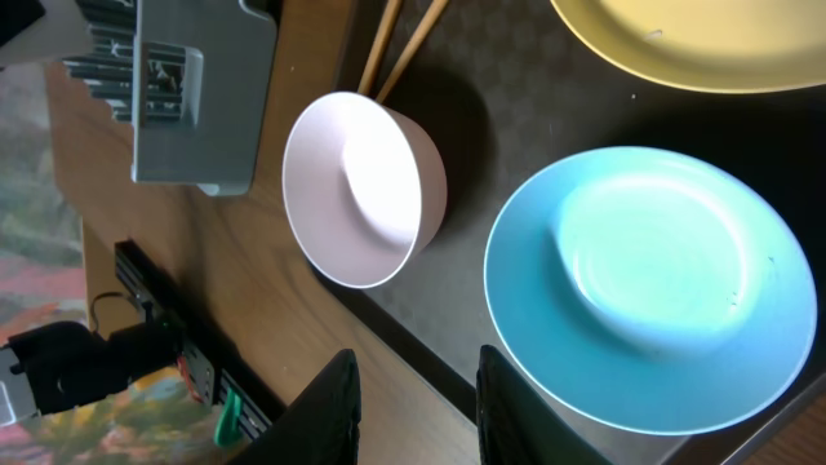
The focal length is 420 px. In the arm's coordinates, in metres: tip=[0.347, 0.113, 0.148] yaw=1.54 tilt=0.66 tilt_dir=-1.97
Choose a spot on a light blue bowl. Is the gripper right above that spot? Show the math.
Light blue bowl: pixel (649, 284)
Where the gripper would land: (586, 249)
Error right in the picture ≈ 0.030 m
Error up in the picture ≈ -0.013 m
Picture right, in the arm's axes = (cos(yaw), sin(yaw)) = (cos(1.54), sin(1.54)) = (0.031, 1.000)
Picture up, in the arm's axes = (-sin(yaw), cos(yaw)) = (-1.000, 0.031)
Move = error right · picture right + error up · picture up = 0.030 · (0.031, 1.000) + (-0.013) · (-1.000, 0.031) = (0.014, 0.030) m
New position = tip + move = (0.347, 0.113) + (0.014, 0.030) = (0.361, 0.143) m
Distance to move = √(0.014² + 0.030²) = 0.033 m
Lined up (within 0.02 m)? 0.033 ≥ 0.02, so no
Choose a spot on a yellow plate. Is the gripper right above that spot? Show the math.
Yellow plate: pixel (710, 45)
Where the gripper would land: (586, 249)
Error right in the picture ≈ 0.042 m
Error up in the picture ≈ 0.094 m
Picture right, in the arm's axes = (cos(yaw), sin(yaw)) = (cos(1.54), sin(1.54)) = (0.031, 1.000)
Picture up, in the arm's axes = (-sin(yaw), cos(yaw)) = (-1.000, 0.031)
Move = error right · picture right + error up · picture up = 0.042 · (0.031, 1.000) + 0.094 · (-1.000, 0.031) = (-0.093, 0.045) m
New position = tip + move = (0.347, 0.113) + (-0.093, 0.045) = (0.254, 0.158) m
Distance to move = √((-0.093)² + 0.045²) = 0.103 m
Lined up (within 0.02 m)? 0.103 ≥ 0.02, so no
